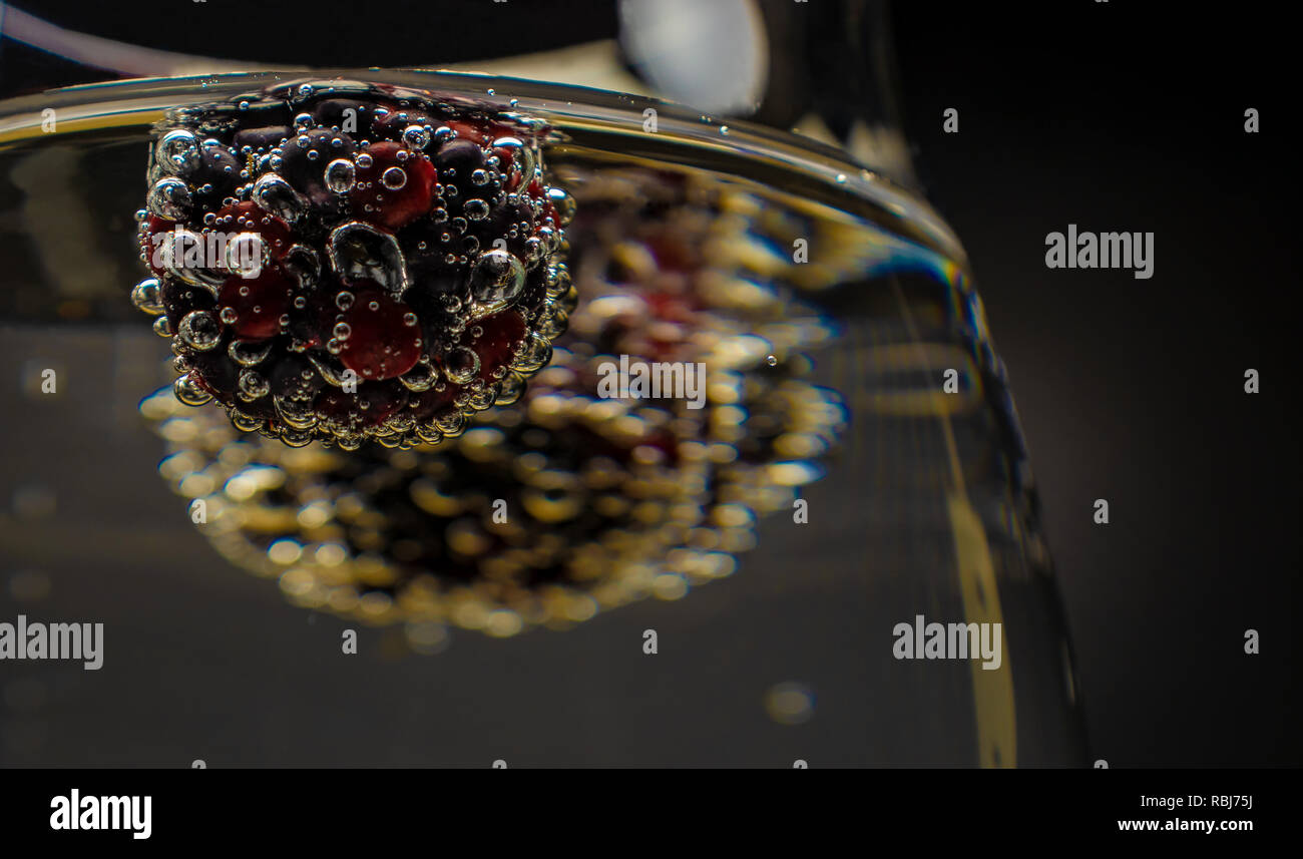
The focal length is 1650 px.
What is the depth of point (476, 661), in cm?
8.5
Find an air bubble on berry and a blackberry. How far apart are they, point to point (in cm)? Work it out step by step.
Air bubble on berry: at (368, 257), depth ≈ 7.6 cm
Blackberry: at (352, 261), depth ≈ 7.6 cm
Gap in the image plane ≈ 0.1 cm
Depth gap = 7.6 − 7.6 = 0.0 cm
Distance = √(gap in the image plane² + depth gap²) = √(0.1² + 0.0²) = 0.1 cm
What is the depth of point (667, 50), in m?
0.092
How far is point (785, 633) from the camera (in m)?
0.088
